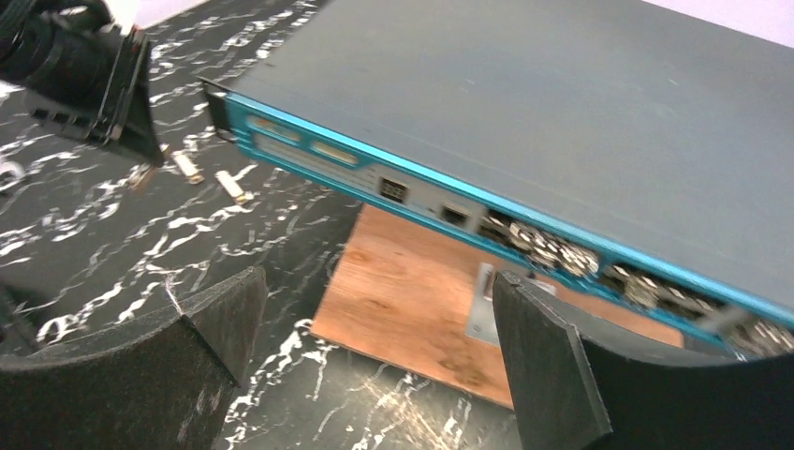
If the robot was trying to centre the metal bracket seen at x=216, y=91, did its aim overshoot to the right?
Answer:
yes
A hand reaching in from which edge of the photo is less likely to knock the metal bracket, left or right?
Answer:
right
